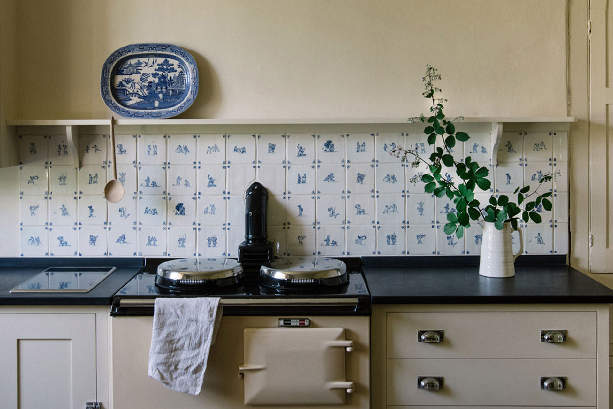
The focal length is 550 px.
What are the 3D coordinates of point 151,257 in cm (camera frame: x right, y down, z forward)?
(-62, 21, 220)

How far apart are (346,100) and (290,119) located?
0.27 metres

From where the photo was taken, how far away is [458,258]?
2.19 meters

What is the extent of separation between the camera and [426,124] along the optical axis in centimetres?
214

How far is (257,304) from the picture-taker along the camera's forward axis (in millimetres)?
1707

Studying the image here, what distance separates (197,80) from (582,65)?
4.97 ft

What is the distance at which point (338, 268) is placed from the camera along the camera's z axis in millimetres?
1836

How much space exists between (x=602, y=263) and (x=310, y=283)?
1.23 meters

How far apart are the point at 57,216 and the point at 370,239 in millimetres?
1263

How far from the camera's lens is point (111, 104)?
6.96ft

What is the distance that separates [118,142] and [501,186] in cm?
154

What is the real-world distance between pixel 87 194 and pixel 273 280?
3.00 ft

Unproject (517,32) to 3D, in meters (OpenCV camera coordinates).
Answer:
(0.83, -0.68, 2.16)

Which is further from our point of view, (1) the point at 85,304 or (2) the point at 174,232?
(2) the point at 174,232

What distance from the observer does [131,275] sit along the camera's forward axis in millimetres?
2041

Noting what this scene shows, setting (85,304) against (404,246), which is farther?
(404,246)

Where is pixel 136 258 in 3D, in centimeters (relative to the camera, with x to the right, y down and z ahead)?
(-68, 22, 219)

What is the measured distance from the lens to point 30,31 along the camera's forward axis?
2.17 meters

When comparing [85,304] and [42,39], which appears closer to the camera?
[85,304]

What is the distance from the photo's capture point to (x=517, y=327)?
1731mm

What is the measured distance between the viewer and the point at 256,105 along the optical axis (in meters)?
2.17
